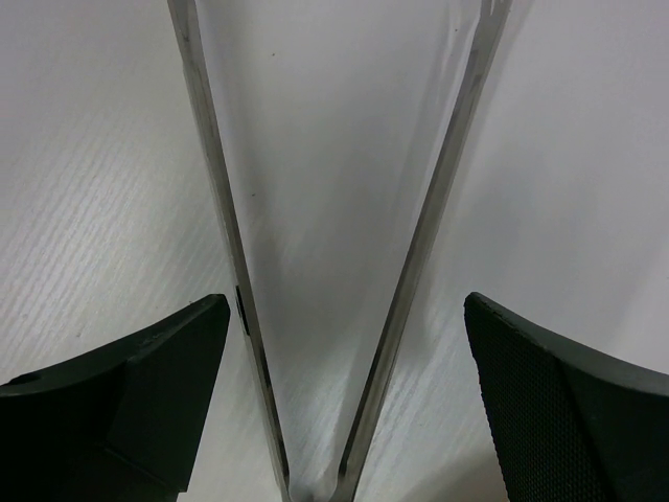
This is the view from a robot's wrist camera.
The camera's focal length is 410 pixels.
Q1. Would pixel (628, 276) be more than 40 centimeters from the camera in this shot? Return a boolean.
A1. False

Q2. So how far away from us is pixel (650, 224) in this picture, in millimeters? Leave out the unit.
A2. 184

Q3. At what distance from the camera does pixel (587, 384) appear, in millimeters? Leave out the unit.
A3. 73

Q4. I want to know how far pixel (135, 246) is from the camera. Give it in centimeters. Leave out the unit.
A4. 15.8

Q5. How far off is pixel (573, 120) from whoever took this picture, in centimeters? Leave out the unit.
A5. 17.6

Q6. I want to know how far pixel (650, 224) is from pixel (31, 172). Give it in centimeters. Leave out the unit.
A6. 25.9

